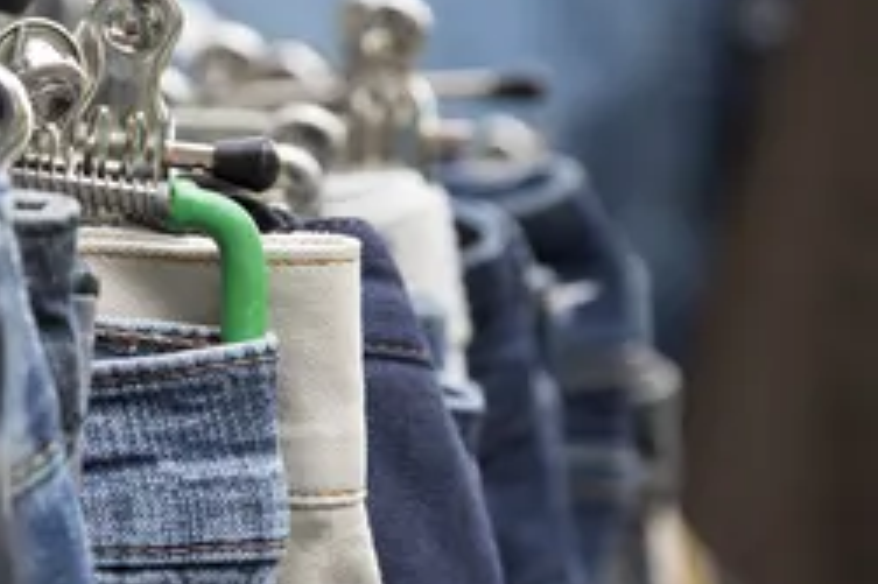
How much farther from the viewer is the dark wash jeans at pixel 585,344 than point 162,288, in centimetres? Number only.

31.0

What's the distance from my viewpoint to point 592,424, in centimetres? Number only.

121.9

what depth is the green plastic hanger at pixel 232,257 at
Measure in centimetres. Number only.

88.9

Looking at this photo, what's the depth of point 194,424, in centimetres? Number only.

87.2

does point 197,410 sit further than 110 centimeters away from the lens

nope

